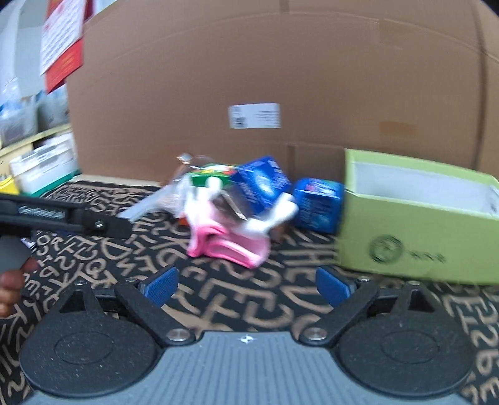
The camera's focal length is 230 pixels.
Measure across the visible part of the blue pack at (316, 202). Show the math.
Actual span: about 6.8 cm
Edge pixels: (313, 230), (320, 179)
Span in the image = sqrt((320 - 313)^2 + (230 - 179)^2) = 51 px
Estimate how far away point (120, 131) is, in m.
0.47
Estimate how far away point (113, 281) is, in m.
0.22
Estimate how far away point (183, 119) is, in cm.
39.9
